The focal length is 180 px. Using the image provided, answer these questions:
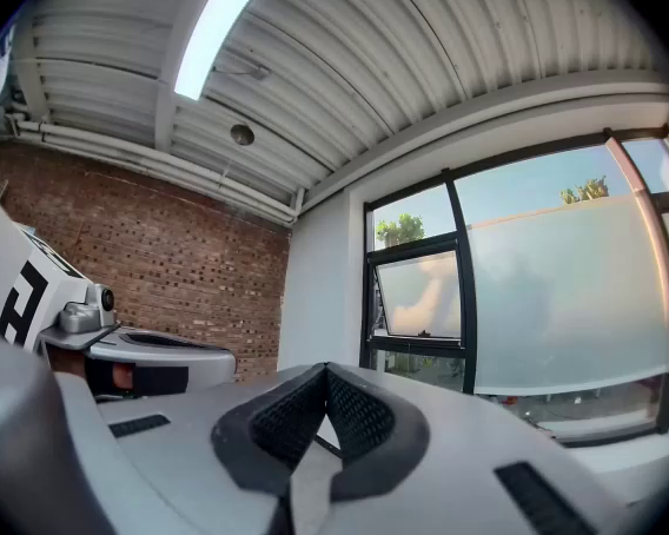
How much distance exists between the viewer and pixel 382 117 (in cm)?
126.1

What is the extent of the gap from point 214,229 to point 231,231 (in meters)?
0.195

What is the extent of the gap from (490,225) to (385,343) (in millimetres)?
1285

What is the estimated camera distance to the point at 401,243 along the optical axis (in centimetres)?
165.6

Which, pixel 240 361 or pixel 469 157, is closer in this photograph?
pixel 469 157

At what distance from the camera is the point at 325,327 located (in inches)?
63.50

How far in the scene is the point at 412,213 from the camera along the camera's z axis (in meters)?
1.628

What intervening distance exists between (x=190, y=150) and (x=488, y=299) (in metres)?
3.089

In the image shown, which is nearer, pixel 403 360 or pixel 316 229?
pixel 403 360

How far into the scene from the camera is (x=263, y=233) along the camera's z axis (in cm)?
221.2

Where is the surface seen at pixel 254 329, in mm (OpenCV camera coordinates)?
(-941, 730, 1923)

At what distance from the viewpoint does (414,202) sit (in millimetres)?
1640

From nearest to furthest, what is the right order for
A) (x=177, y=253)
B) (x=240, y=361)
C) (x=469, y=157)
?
(x=469, y=157) → (x=177, y=253) → (x=240, y=361)

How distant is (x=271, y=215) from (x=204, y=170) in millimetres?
937

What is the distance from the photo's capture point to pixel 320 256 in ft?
6.291

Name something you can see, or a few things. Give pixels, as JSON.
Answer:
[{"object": "screen", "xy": [576, 302]}]

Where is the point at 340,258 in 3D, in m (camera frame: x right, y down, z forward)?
(0.062, -0.085, 1.693)

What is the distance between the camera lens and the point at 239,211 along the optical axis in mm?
2020
